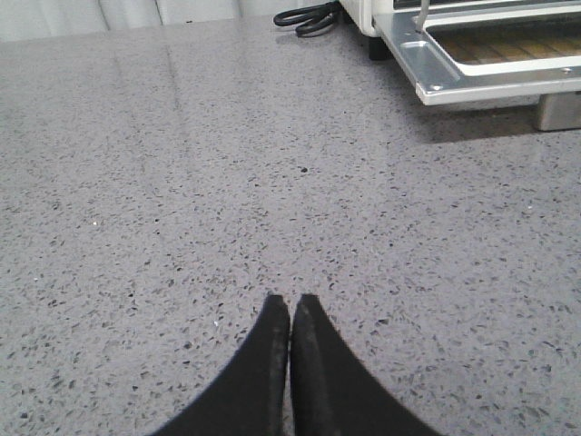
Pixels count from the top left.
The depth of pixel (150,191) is 26.0 cm.
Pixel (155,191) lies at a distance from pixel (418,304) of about 16.0 cm.
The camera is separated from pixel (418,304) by 17.3 cm.
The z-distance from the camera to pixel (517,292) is 17.4 cm.
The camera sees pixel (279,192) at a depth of 24.7 cm.
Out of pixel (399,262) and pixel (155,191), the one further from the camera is pixel (155,191).
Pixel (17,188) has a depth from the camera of 27.6 cm.
